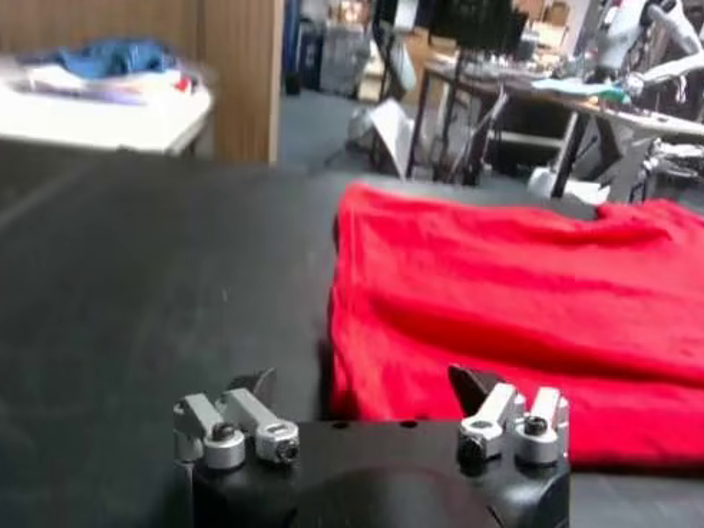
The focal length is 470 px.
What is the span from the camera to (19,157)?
0.481m

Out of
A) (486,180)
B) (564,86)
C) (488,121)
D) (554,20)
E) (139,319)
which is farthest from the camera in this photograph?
(554,20)

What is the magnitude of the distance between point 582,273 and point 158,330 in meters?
0.337

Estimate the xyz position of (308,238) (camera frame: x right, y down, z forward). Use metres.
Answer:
(-0.037, -0.021, 0.407)

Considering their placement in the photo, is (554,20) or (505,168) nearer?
(505,168)

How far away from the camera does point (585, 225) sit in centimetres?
48.7

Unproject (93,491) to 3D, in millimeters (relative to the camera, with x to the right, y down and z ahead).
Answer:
(-100, 88, 179)

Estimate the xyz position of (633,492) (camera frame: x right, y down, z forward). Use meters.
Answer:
(0.128, 0.104, 0.214)

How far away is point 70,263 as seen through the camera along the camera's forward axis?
31.9 centimetres

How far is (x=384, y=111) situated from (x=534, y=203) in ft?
9.152

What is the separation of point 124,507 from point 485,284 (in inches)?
11.08

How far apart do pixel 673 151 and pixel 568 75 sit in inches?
46.41

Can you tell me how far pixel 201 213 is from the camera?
0.421m

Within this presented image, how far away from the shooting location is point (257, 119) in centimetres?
98.6

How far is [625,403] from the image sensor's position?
0.842 feet

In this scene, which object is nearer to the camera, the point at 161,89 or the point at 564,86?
the point at 161,89

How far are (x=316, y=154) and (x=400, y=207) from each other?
3.216m

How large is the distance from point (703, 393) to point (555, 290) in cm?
12.2

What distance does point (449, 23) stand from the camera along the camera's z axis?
202.7 centimetres

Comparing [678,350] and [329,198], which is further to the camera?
[329,198]

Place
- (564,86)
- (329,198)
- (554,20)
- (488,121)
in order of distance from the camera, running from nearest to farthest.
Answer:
1. (329,198)
2. (564,86)
3. (488,121)
4. (554,20)

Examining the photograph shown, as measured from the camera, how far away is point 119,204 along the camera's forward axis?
415mm

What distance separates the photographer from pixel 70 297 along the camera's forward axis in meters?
0.285
